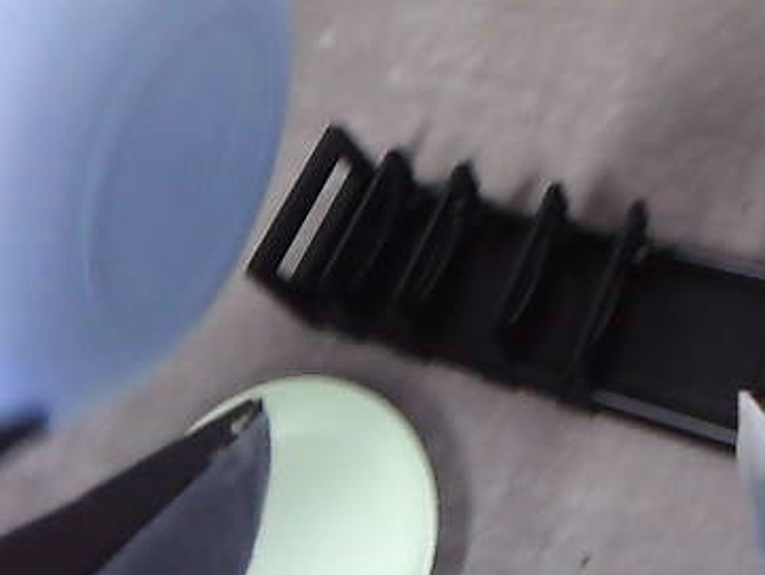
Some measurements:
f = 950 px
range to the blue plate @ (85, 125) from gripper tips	19.7 centimeters
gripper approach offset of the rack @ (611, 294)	40.4 centimeters
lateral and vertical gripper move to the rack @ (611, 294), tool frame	right by 5.5 centimeters, then down by 16.5 centimeters
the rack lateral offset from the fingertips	right by 5.5 centimeters
